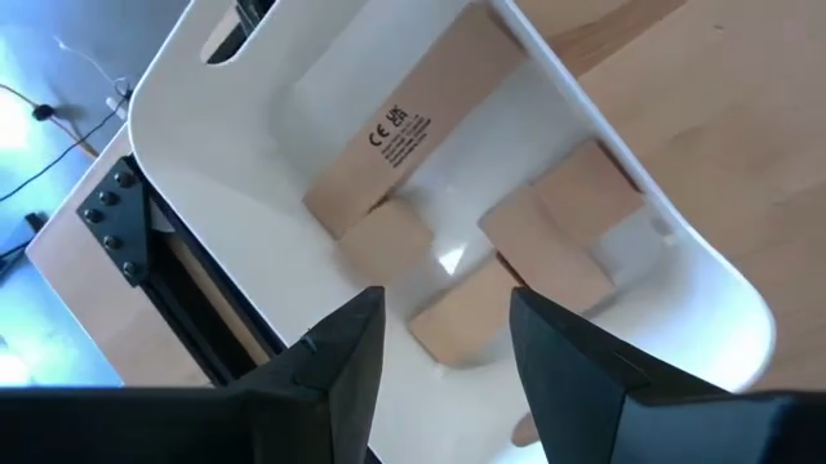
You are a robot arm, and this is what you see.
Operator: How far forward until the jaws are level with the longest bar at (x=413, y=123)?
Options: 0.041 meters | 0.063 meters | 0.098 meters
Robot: 0.098 meters
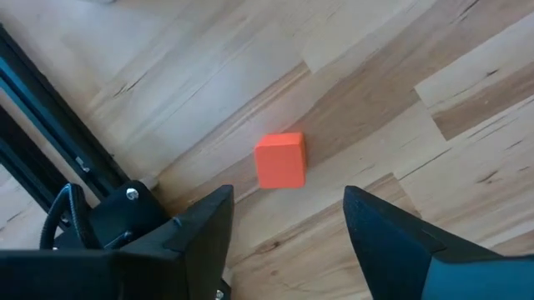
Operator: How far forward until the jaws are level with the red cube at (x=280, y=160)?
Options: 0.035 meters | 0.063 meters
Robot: 0.063 meters
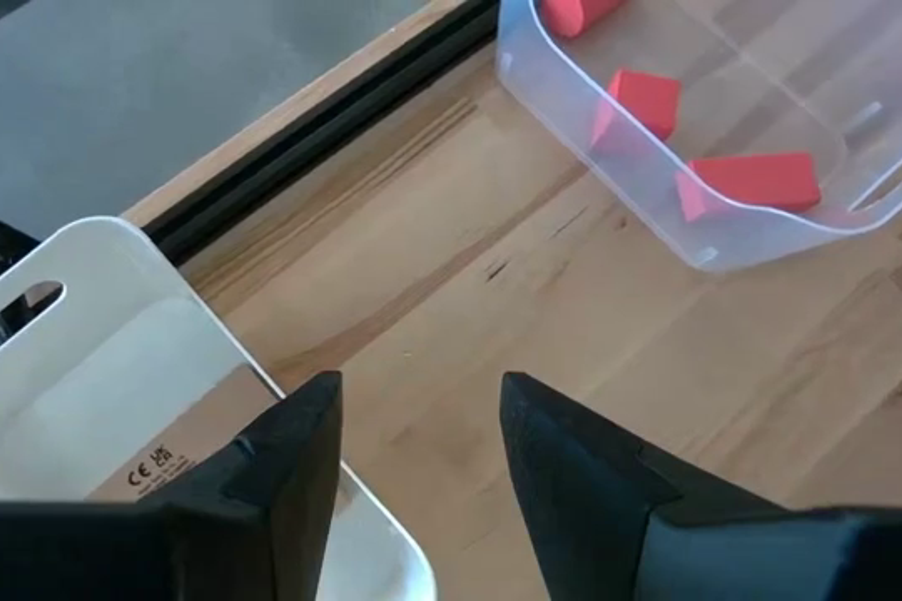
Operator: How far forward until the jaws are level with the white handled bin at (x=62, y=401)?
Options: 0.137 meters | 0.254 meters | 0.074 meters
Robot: 0.137 meters
